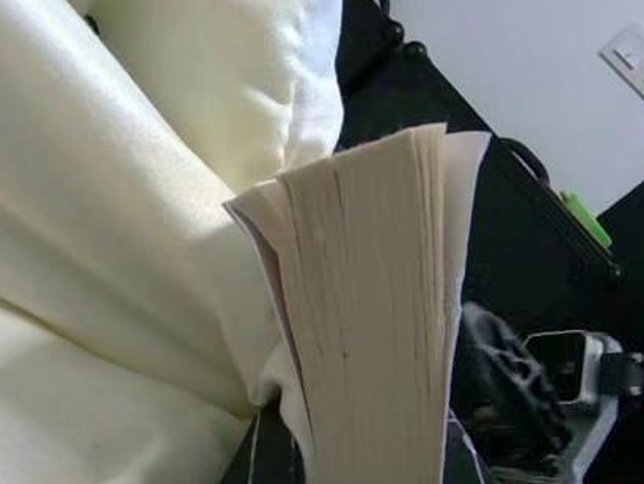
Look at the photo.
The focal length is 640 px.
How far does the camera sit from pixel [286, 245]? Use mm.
about 76mm

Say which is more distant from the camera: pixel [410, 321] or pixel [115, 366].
pixel [115, 366]

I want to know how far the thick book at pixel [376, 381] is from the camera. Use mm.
about 75mm

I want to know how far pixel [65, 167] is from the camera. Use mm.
about 93mm

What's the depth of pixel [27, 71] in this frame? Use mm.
about 88mm

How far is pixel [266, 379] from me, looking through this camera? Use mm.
about 87mm

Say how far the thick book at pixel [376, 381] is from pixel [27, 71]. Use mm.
about 63mm

